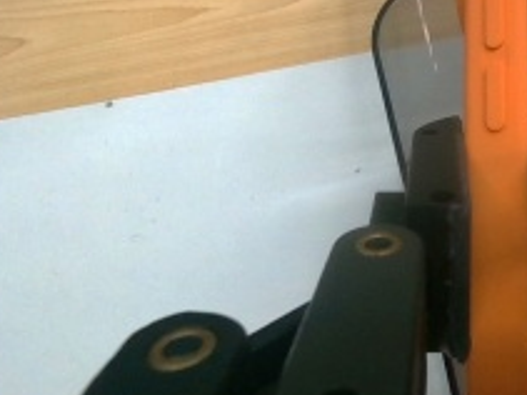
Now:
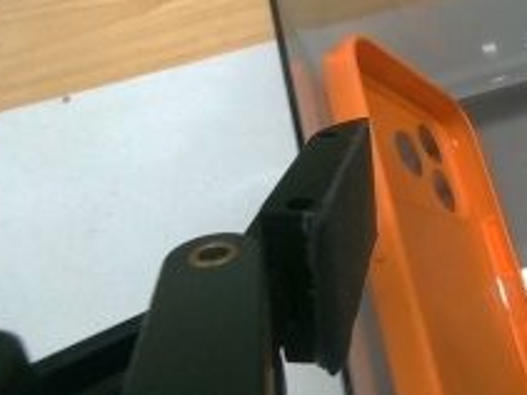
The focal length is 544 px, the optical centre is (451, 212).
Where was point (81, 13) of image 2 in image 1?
[115, 16]
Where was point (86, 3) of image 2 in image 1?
[120, 6]
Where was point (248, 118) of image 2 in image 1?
[290, 136]
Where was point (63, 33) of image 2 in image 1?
[97, 35]
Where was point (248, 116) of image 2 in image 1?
[290, 134]
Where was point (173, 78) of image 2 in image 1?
[216, 92]
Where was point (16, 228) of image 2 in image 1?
[59, 229]
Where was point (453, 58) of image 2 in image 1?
hidden
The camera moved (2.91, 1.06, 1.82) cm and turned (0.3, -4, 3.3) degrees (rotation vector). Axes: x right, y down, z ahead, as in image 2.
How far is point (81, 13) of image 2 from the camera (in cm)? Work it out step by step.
In image 1: (115, 16)
Lens distortion: too large to triangulate
Depth ~ 27.7 cm
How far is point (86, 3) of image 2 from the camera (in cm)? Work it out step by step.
In image 1: (120, 6)
Lens distortion: small
With the camera's turn undone = (120, 6) rotated by (-0.3, 4, -3.3) degrees = (160, 35)
Parallax in x = 160 - 86 = 74 px
Pixels from centre = 160 - 451 = -291 px
Depth = (focal length * move right - pixels from centre * move ahead) / parallax = (544 * 2.91 - (-291) * 1.82) / 74 = (1583.04 - (-529.62)) / 74 = 2112.66 / 74 = 28.5 cm
